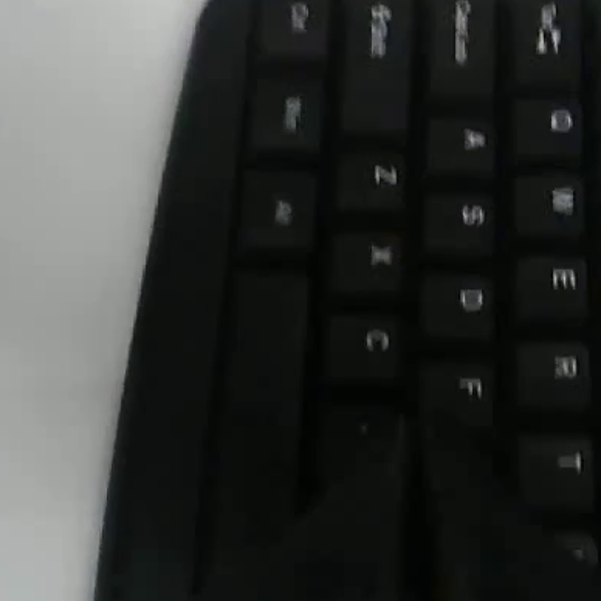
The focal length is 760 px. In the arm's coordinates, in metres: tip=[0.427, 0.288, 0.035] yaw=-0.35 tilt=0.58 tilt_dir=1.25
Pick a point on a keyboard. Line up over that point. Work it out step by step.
Keyboard: pixel (510, 206)
Going straight down, the gripper lands at: (411, 501)
Gap right in the image ≈ 0.019 m
Gap up in the image ≈ 0.060 m
Image right, in the arm's axes = (cos(yaw), sin(yaw)) = (cos(-0.35), sin(-0.35)) = (0.939, -0.343)
Image up, in the arm's axes = (-sin(yaw), cos(yaw)) = (0.343, 0.939)
Move = gap right × image right + gap up × image up = 0.019 × (0.939, -0.343) + 0.060 × (0.343, 0.939) = (0.038, 0.050) m
Target = tip + move = (0.427, 0.288) + (0.038, 0.050) = (0.465, 0.338) m
Distance to move = √(0.038² + 0.050²) = 0.063 m
Lined up to begin with (within 0.02 m)? 0.063 ≥ 0.02, so no
